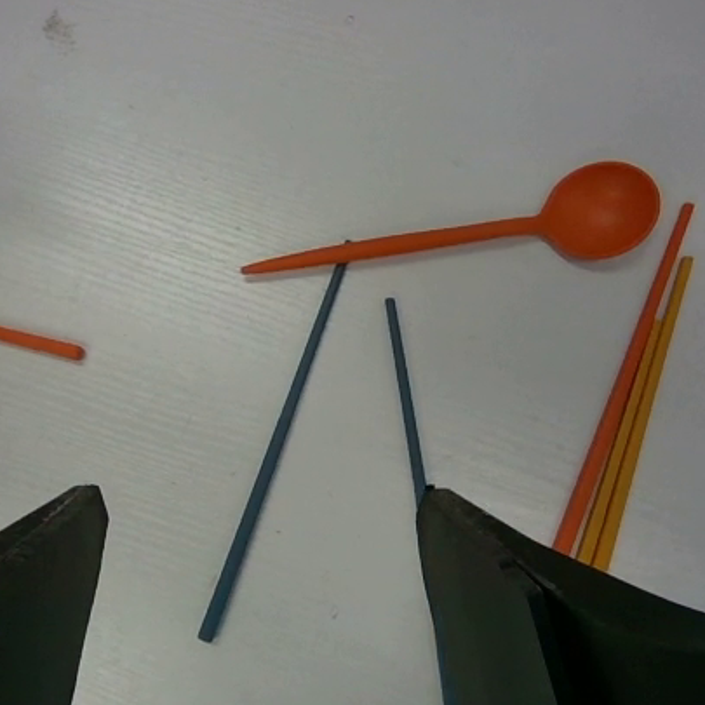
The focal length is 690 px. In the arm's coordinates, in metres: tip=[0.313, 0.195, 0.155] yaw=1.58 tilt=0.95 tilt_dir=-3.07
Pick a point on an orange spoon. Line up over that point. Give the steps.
Orange spoon: at (601, 209)
Where the gripper would land: (293, 486)
Gap right in the image ≈ 0.131 m
Gap up in the image ≈ 0.116 m
Image right, in the arm's axes = (cos(yaw), sin(yaw)) = (cos(1.58), sin(1.58)) = (-0.009, 1.000)
Image up, in the arm's axes = (-sin(yaw), cos(yaw)) = (-1.000, -0.009)
Move = gap right * image right + gap up * image up = 0.131 * (-0.009, 1.000) + 0.116 * (-1.000, -0.009) = (-0.117, 0.130) m
Goal = tip + move = (0.313, 0.195) + (-0.117, 0.130) = (0.196, 0.325) m
Distance to move = sqrt((-0.117)^2 + 0.130^2) = 0.175 m
Lined up before the move (within 0.02 m)? 0.175 >= 0.02, so no
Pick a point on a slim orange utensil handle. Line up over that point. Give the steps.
Slim orange utensil handle: at (415, 242)
Where the gripper would land: (293, 486)
Gap right in the image ≈ 0.054 m
Gap up in the image ≈ 0.106 m
Image right, in the arm's axes = (cos(yaw), sin(yaw)) = (cos(1.58), sin(1.58)) = (-0.009, 1.000)
Image up, in the arm's axes = (-sin(yaw), cos(yaw)) = (-1.000, -0.009)
Move = gap right * image right + gap up * image up = 0.054 * (-0.009, 1.000) + 0.106 * (-1.000, -0.009) = (-0.106, 0.053) m
Goal = tip + move = (0.313, 0.195) + (-0.106, 0.053) = (0.207, 0.248) m
Distance to move = sqrt((-0.106)^2 + 0.053^2) = 0.119 m
Lined up before the move (within 0.02 m)? 0.119 >= 0.02, so no
